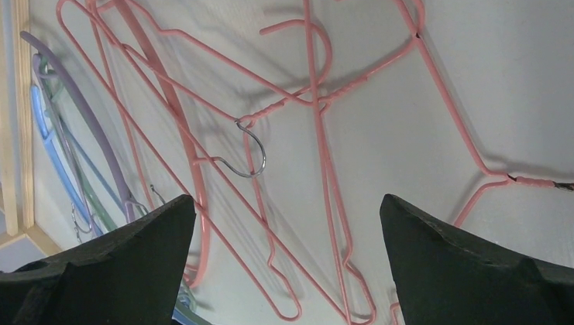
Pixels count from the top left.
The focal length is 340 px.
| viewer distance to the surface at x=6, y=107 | 46.9 cm |
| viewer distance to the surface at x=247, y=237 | 36.8 cm |
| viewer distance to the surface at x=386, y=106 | 23.9 cm |
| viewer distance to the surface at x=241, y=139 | 31.7 cm |
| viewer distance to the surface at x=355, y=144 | 26.2 cm |
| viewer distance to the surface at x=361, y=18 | 22.4 cm |
